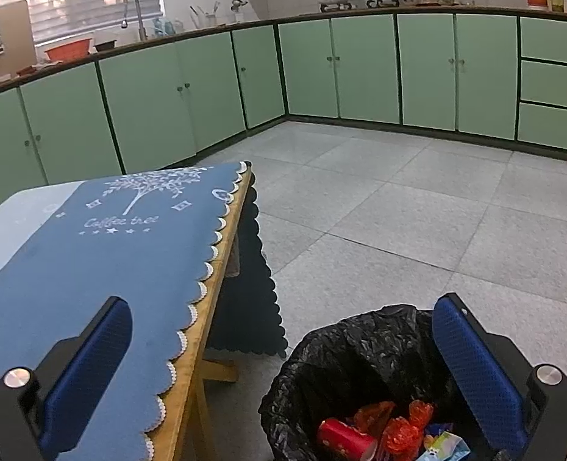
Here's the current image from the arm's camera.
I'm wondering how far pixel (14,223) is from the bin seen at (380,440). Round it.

74 cm

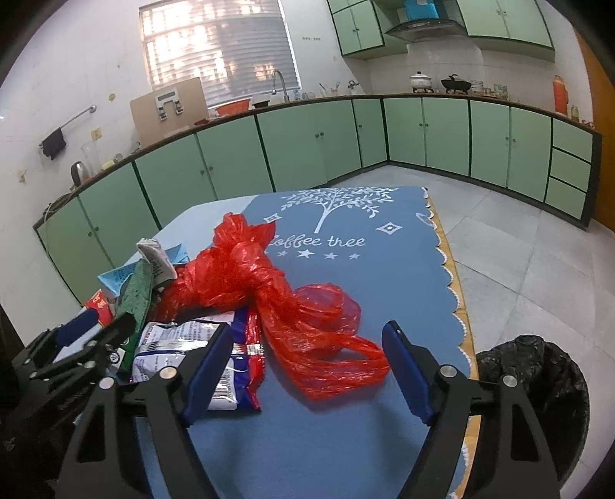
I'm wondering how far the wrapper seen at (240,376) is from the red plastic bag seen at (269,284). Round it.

7 cm

